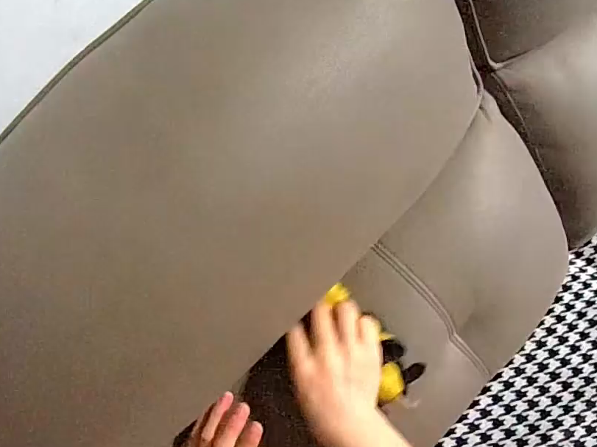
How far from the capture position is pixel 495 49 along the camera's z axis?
0.518 metres

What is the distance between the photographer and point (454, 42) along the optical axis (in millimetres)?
401

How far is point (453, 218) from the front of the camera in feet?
1.513

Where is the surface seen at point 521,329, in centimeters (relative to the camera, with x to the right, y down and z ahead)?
(29.0, 12.7, 52.4)

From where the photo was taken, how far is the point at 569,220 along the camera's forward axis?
588mm

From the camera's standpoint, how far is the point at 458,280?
463 millimetres

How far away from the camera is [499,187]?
0.493 m

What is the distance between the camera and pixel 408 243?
0.445m

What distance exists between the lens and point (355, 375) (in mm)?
373

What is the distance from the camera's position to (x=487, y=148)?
0.493m
